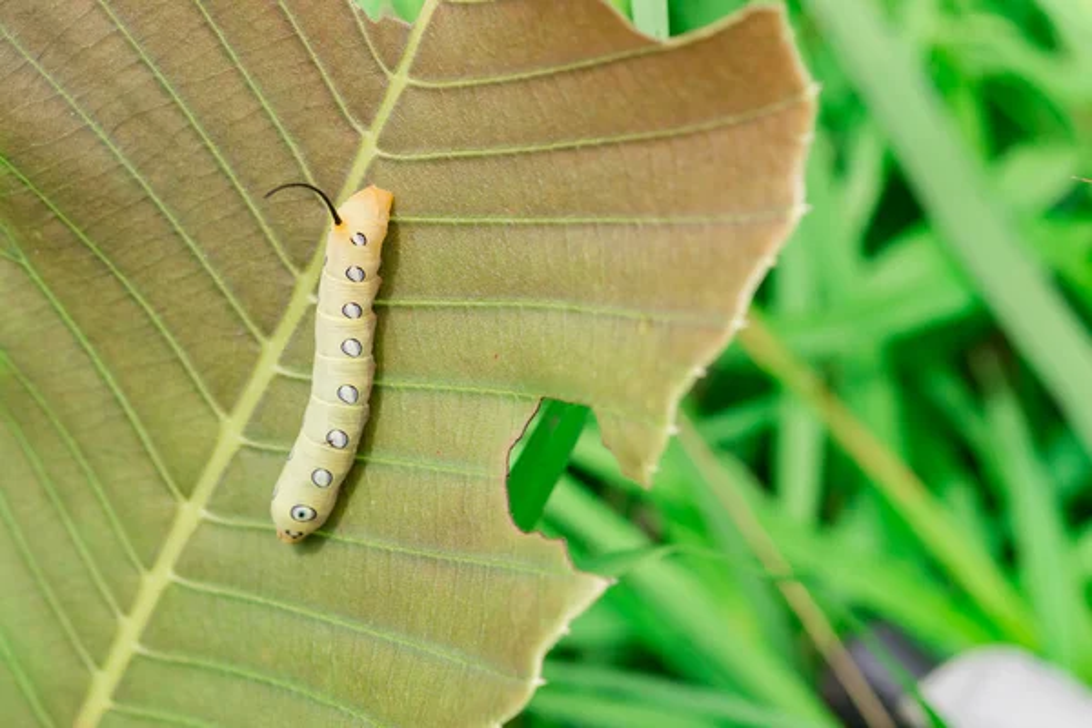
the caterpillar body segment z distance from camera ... 0.277 m
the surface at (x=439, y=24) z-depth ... 0.269 m
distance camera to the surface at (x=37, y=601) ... 0.304 m
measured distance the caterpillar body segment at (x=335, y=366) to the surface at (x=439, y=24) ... 0.063 m
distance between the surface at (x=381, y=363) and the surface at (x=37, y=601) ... 0.086 m
